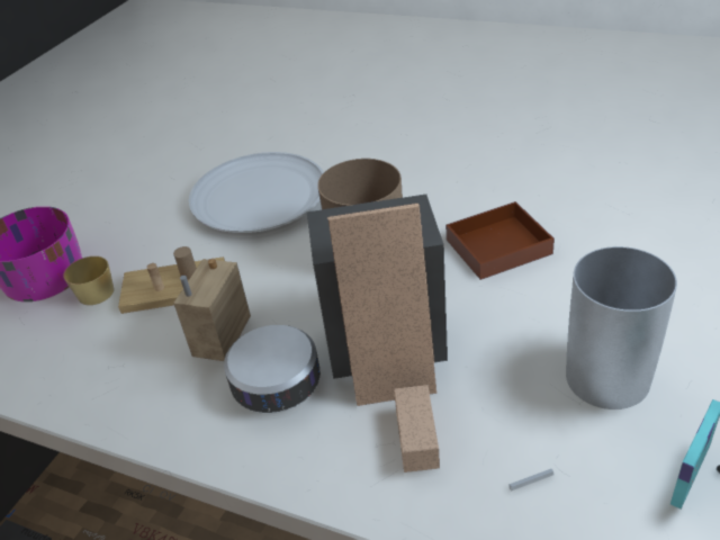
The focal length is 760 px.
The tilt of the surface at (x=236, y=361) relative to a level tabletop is 0°.
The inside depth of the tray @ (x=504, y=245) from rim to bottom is 2 cm.
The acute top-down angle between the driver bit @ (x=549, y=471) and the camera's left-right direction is 19°.
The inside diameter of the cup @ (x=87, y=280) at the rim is 5 cm.
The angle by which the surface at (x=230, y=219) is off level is 2°.
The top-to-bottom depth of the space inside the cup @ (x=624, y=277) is 11 cm.
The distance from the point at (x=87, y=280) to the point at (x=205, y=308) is 22 cm.
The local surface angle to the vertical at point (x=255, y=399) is 0°.
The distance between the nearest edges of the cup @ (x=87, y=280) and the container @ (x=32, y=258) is 1 cm.
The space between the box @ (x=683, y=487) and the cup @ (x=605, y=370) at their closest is 5 cm.
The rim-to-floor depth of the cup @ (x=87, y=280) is 3 cm.
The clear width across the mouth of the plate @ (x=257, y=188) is 16 cm.
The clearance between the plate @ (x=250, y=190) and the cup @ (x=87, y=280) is 12 cm.
